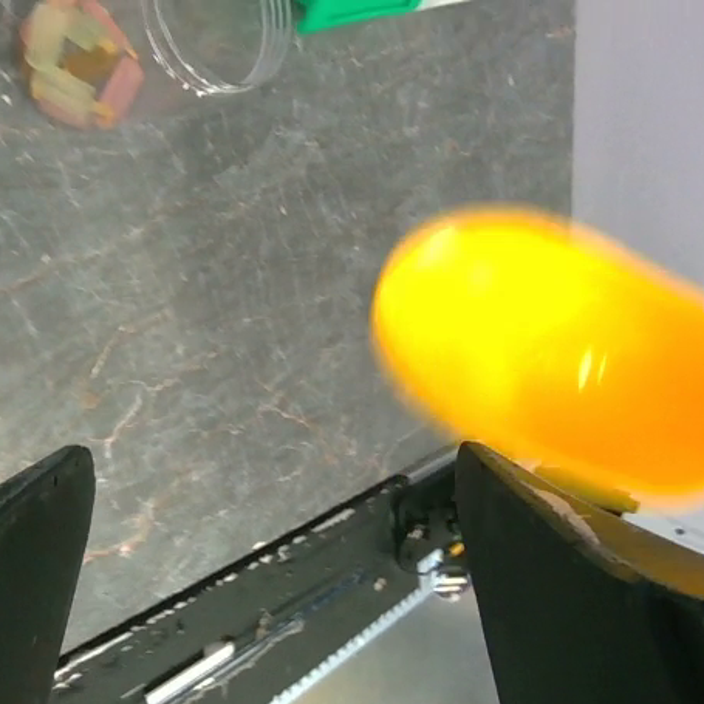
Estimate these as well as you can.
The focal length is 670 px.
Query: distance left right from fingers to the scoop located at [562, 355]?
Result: right: 3.0 in
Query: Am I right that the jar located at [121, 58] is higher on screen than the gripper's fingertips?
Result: yes
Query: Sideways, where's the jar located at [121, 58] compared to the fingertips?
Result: left: 2.9 in
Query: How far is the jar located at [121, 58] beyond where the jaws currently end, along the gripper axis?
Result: 9.8 in
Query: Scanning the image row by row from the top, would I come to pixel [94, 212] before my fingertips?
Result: yes
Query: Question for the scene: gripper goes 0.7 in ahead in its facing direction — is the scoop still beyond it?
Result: yes
